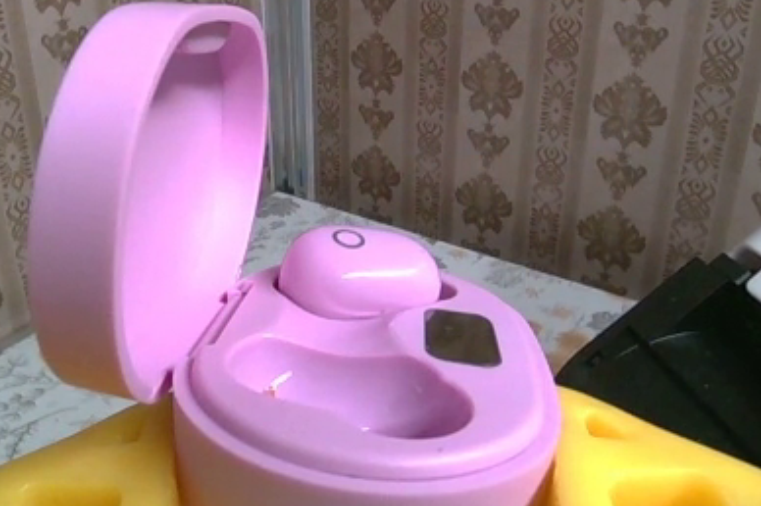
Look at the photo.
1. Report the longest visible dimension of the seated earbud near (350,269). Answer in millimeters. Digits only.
20
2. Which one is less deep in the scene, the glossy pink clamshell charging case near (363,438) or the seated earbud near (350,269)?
glossy pink clamshell charging case
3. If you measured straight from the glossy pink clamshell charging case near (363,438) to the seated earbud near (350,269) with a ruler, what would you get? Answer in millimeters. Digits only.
31
